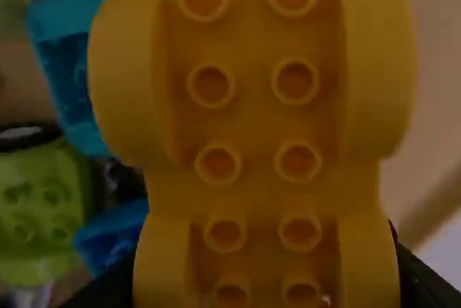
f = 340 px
How far should the fingers shift up or down, in the wrist frame, to be in line with the block at (x=260, y=117) in cm? Tell me briefly. Answer: Target offset 4.6 cm up.
